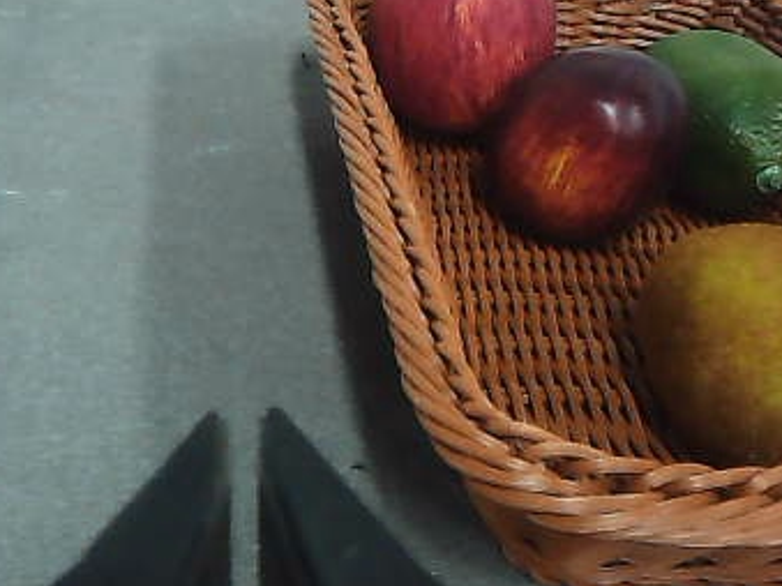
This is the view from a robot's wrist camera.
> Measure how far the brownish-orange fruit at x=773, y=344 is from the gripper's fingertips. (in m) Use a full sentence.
From the end effector fingertips to the brownish-orange fruit at x=773, y=344 it is 0.182 m.
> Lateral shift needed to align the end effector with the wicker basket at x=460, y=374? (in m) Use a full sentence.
The arm's lateral step to align the jaws with the wicker basket at x=460, y=374 is 0.043 m right.
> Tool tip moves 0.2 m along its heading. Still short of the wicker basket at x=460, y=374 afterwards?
no
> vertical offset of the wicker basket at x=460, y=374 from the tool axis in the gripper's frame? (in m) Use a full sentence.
The gripper's vertical error to the wicker basket at x=460, y=374, expressed in its own frame, is 0.039 m down.
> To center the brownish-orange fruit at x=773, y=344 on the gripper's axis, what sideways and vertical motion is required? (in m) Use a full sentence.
To center the brownish-orange fruit at x=773, y=344 on the tool axis, the gripper moves 0.127 m right and 0.053 m down.
